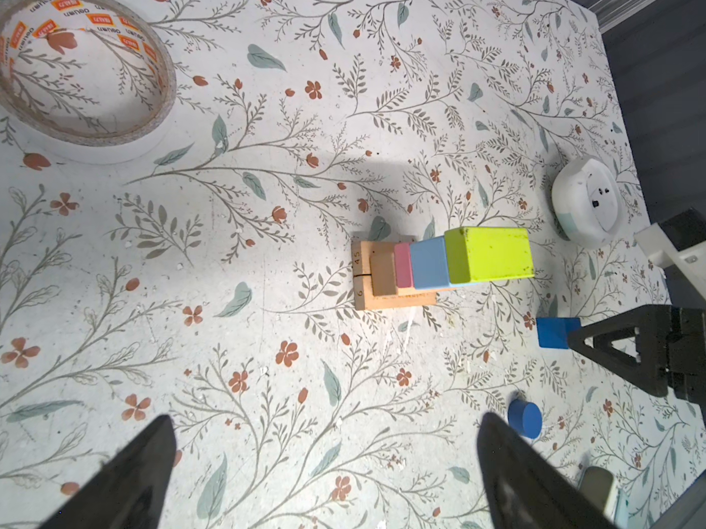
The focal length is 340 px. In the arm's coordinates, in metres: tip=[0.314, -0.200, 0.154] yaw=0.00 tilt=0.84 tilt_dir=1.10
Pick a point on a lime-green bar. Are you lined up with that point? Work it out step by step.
Lime-green bar: pixel (489, 254)
Spot straight below the gripper: (221, 381)
Gap right in the image ~ 0.126 m
Gap up in the image ~ 0.068 m
Image right, in the arm's axes = (cos(yaw), sin(yaw)) = (cos(0.00), sin(0.00)) = (1.000, 0.000)
Image up, in the arm's axes = (-sin(yaw), cos(yaw)) = (0.000, 1.000)
Move = gap right * image right + gap up * image up = 0.126 * (1.000, 0.000) + 0.068 * (0.000, 1.000) = (0.126, 0.068) m
New position = tip + move = (0.314, -0.200) + (0.126, 0.068) = (0.440, -0.132) m
Distance to move = sqrt(0.126**2 + 0.068**2) = 0.143 m
Lined up (within 0.02 m)? 0.143 >= 0.02, so no
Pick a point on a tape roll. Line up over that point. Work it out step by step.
Tape roll: pixel (77, 64)
Spot straight below the gripper: (221, 381)
Gap right in the image ~ -0.101 m
Gap up in the image ~ 0.177 m
Image right, in the arm's axes = (cos(yaw), sin(yaw)) = (cos(0.00), sin(0.00)) = (1.000, 0.000)
Image up, in the arm's axes = (-sin(yaw), cos(yaw)) = (0.000, 1.000)
Move = gap right * image right + gap up * image up = -0.101 * (1.000, 0.000) + 0.177 * (0.000, 1.000) = (-0.101, 0.177) m
New position = tip + move = (0.314, -0.200) + (-0.101, 0.177) = (0.213, -0.023) m
Distance to move = sqrt((-0.101)**2 + 0.177**2) = 0.204 m
Lined up already (within 0.02 m)? 0.204 >= 0.02, so no
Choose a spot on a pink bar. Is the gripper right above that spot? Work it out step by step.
Pink bar: pixel (401, 250)
Spot straight below the gripper: (221, 381)
Gap right in the image ~ 0.105 m
Gap up in the image ~ 0.079 m
Image right, in the arm's axes = (cos(yaw), sin(yaw)) = (cos(0.00), sin(0.00)) = (1.000, 0.000)
Image up, in the arm's axes = (-sin(yaw), cos(yaw)) = (0.000, 1.000)
Move = gap right * image right + gap up * image up = 0.105 * (1.000, 0.000) + 0.079 * (0.000, 1.000) = (0.105, 0.079) m
New position = tip + move = (0.314, -0.200) + (0.105, 0.079) = (0.419, -0.121) m
Distance to move = sqrt(0.105**2 + 0.079**2) = 0.131 m
Lined up (within 0.02 m)? 0.131 >= 0.02, so no
